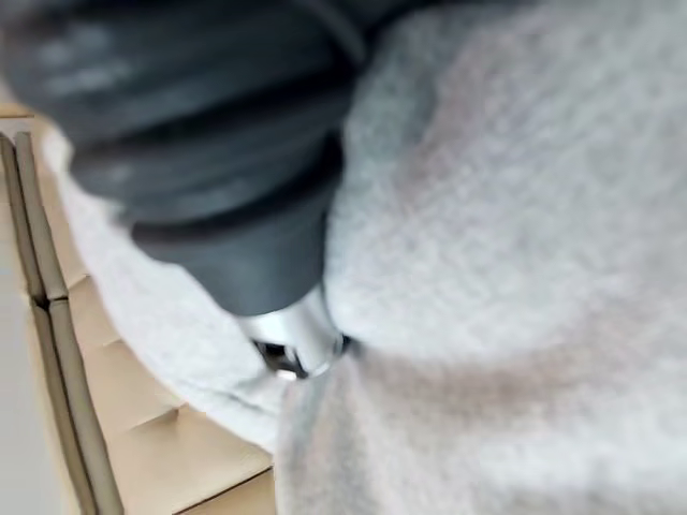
### How far into the scene is point (273, 425), counting from the camera (centimeters)? Format: JSON
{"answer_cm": 10.8}

### Along the viewing direction, how far away is point (108, 52) (centimeters)? Format: JSON
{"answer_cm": 3.5}

### What distance is point (268, 212) from the camera at (centimeters)? Format: JSON
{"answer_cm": 5.0}

### So how far away from us is point (599, 435) in this picture (centimeters)? Format: JSON
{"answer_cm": 5.0}

### Point (190, 370) from point (268, 212), distance (centimeters)? Format: JSON
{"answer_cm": 6.7}

### Tell me the distance from the viewpoint to point (321, 349). Answer in centimeters. Format: JSON
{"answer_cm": 7.5}

### Along the viewing direction, how far away is point (94, 493) (centimeters)? Format: JSON
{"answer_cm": 71.1}

### For the log: distance between point (273, 425) and point (599, 435) (centimeters)? Format: JSON
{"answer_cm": 8.9}

